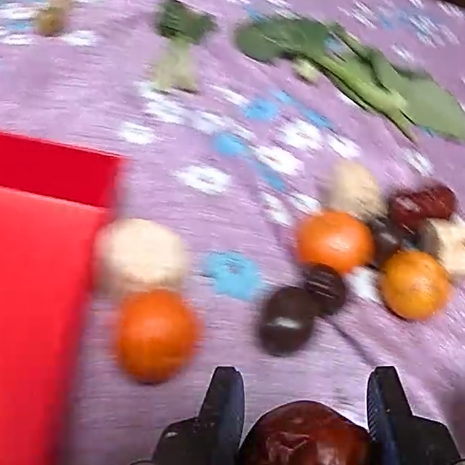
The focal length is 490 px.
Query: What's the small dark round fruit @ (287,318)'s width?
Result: 2.2 centimeters
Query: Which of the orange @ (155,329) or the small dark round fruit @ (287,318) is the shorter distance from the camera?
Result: The orange
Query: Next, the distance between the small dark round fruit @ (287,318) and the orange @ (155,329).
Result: 5.4 centimeters
